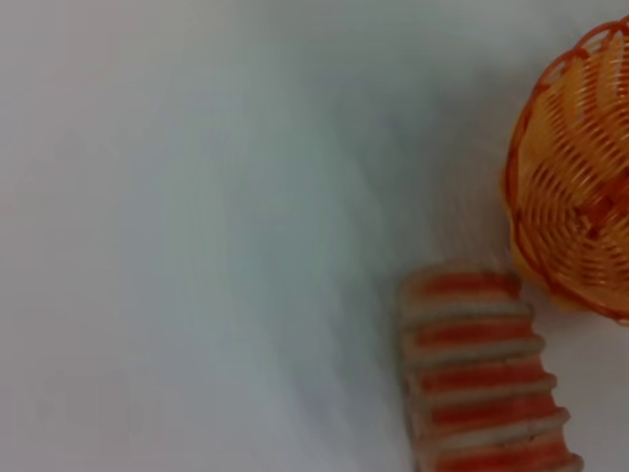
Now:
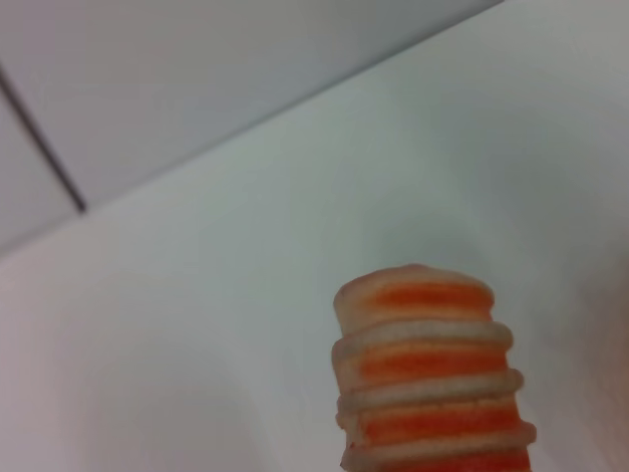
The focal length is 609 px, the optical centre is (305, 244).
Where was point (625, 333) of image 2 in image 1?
[480, 146]
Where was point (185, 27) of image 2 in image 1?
out of view
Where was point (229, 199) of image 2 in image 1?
out of view
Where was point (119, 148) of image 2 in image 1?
out of view
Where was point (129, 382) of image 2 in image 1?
out of view
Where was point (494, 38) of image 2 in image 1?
out of view
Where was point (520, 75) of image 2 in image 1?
out of view
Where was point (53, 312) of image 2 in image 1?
out of view
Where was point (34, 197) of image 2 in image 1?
out of view
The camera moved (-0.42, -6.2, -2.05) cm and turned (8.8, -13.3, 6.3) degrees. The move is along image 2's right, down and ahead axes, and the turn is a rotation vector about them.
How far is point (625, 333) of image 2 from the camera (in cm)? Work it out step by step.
Match in image 1: (480, 146)
Lens distortion: small
With the camera's turn undone = (480, 146) rotated by (-8.8, 13.3, -6.3) degrees = (635, 207)
Disparity in y = 207 - 333 = -126 px
Pixels from centre = 207 - 244 = -37 px
Depth = (focal length * move down - pixels from centre * move ahead) / disparity = (609 * (-6.2) - (-37) * (-2.05)) / (-126) = (-3775.8 - 75.85) / (-126) = -3851.65 / (-126) = 30.6 cm
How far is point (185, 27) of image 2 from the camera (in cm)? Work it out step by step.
Match in image 1: out of view, so can't triangulate
Depth ≈ 30.0 cm
